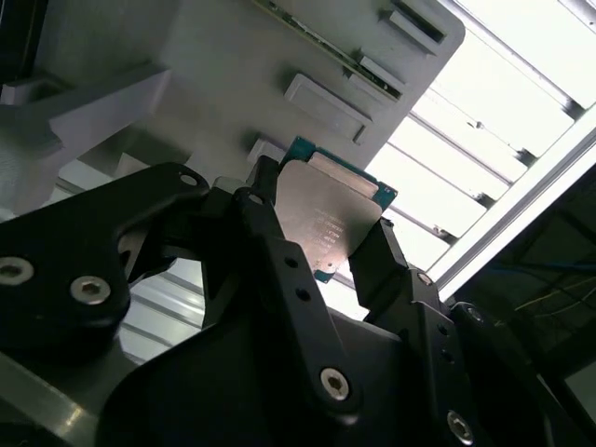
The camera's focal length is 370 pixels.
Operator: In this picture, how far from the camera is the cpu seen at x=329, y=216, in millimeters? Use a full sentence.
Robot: From the viewpoint of this photo, the cpu seen at x=329, y=216 is 140 millimeters away.
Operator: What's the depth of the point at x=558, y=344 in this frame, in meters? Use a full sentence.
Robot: The point at x=558, y=344 appears at a camera distance of 1.46 meters.
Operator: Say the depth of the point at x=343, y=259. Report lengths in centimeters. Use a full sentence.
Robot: The distance from the camera to the point at x=343, y=259 is 15 centimeters.
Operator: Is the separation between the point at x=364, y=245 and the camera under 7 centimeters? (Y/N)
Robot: N.
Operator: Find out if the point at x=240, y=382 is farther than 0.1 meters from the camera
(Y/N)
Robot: N.
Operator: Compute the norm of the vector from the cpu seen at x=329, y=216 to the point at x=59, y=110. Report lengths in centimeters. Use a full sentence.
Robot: The cpu seen at x=329, y=216 and the point at x=59, y=110 sit about 11 centimeters from each other.
